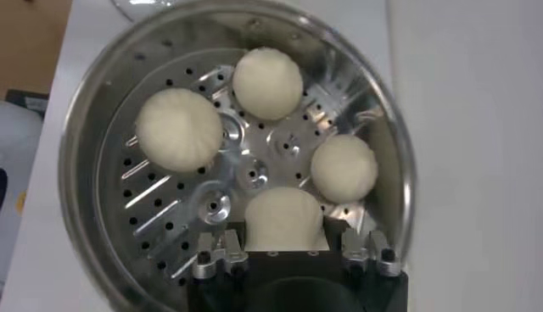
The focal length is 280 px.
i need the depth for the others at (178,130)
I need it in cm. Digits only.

22.8

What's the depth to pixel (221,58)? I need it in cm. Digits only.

30.2

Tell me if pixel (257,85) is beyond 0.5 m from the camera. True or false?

false

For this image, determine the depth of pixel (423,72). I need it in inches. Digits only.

21.5

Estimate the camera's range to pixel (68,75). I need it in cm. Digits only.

38.9

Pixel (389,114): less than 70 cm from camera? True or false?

true

